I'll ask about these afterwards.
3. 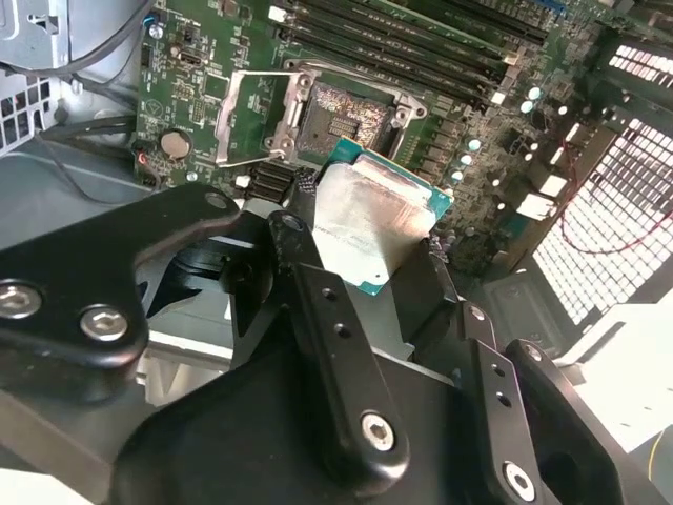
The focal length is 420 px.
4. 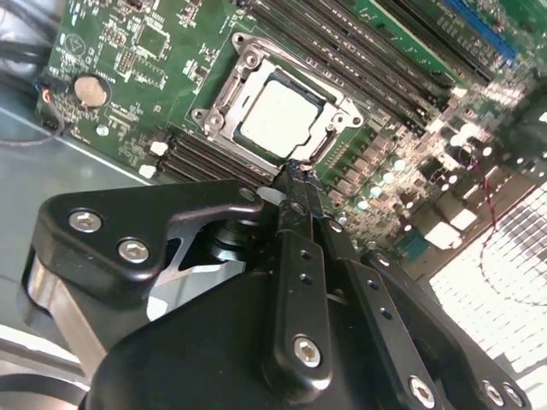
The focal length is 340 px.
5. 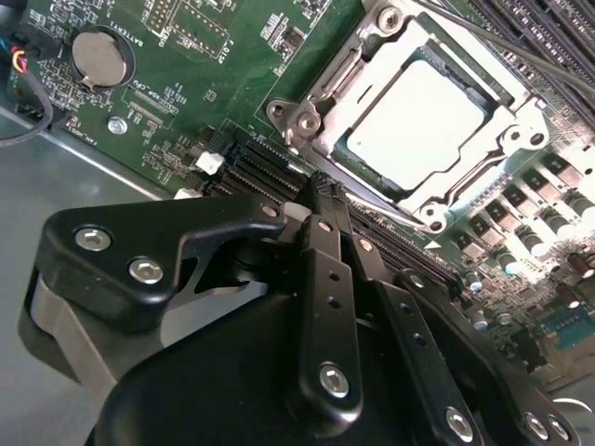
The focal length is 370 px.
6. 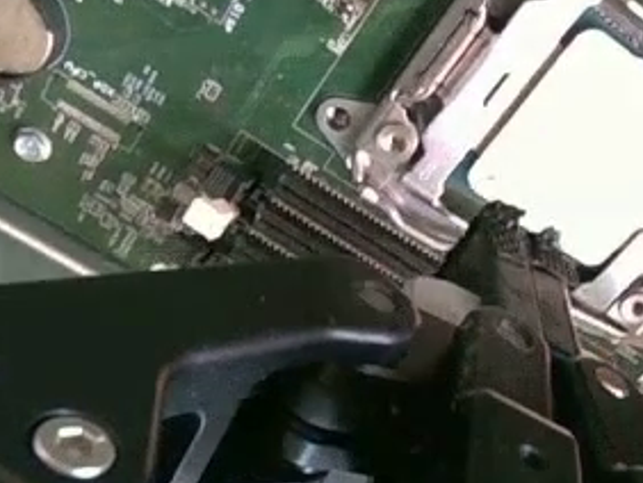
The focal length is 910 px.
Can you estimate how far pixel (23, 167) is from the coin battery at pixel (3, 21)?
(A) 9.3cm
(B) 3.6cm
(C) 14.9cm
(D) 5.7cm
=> (B)
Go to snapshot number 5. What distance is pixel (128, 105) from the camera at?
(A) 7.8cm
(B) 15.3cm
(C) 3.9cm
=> (B)
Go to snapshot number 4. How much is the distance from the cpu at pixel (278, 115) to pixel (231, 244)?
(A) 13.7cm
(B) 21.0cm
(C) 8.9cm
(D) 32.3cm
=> (A)
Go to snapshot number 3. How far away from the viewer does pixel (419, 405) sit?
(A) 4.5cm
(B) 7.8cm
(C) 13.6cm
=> (B)
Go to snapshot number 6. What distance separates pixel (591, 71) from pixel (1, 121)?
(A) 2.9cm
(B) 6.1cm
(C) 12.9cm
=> (C)
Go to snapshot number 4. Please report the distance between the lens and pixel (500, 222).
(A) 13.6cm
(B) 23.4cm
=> (B)
